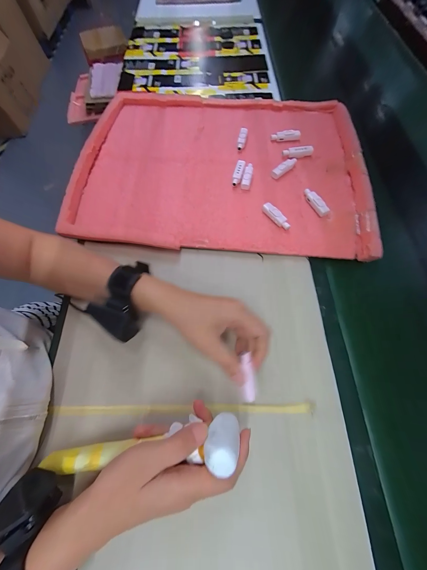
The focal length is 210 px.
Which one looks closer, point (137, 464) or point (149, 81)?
point (137, 464)

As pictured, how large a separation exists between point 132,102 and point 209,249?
1.369 feet

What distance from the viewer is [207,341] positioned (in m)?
0.236

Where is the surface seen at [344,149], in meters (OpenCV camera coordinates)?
(0.256, -0.265, 0.409)

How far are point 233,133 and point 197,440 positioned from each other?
1.689 feet

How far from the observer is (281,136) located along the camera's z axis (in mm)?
417

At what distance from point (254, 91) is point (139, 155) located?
35.5 cm

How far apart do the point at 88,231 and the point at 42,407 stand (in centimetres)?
24.4

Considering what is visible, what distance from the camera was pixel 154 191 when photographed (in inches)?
14.99

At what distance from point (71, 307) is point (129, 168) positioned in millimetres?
283

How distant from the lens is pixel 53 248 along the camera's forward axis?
271 millimetres

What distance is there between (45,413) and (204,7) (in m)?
1.286

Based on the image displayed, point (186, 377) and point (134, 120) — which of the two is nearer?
point (186, 377)

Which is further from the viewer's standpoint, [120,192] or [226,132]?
[226,132]

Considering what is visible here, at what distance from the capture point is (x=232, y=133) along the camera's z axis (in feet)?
1.414

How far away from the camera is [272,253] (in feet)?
1.097

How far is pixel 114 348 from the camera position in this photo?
0.291 m

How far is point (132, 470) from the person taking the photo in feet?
0.563

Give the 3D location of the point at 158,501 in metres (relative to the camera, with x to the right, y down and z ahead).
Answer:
(-0.045, 0.176, 0.171)

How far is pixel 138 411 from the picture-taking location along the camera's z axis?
0.261 meters

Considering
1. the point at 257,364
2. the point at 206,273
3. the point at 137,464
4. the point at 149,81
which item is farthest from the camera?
the point at 149,81

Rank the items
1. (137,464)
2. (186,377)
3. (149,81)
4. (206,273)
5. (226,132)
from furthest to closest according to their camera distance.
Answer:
(149,81), (226,132), (206,273), (186,377), (137,464)

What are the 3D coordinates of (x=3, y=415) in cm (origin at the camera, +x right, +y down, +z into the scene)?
(-22.2, 13.9, 22.2)
